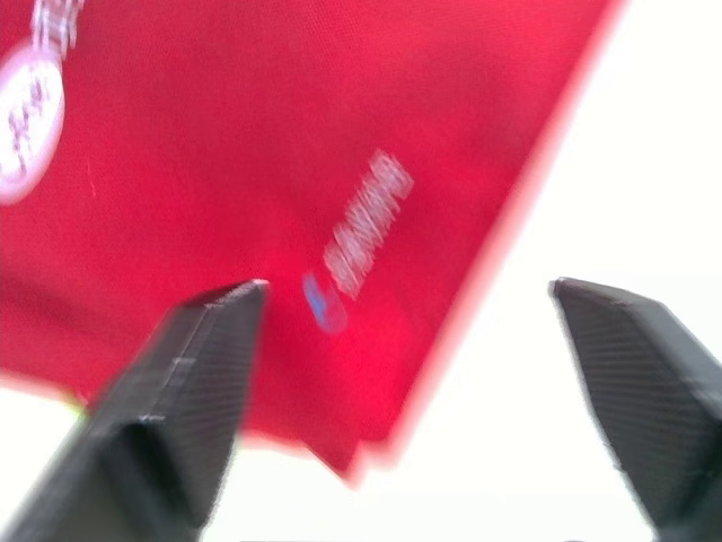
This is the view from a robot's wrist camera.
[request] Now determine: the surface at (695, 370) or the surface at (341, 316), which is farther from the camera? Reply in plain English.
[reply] The surface at (341, 316) sits farther back.
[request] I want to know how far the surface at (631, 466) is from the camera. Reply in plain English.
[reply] Depth: 3.0 inches.
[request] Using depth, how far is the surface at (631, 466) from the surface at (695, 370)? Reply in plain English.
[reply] I'd say 1.0 inches.
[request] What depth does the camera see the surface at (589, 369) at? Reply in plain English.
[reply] Roughly 3.5 inches.
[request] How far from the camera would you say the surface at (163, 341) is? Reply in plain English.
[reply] I'd say 2.7 inches.
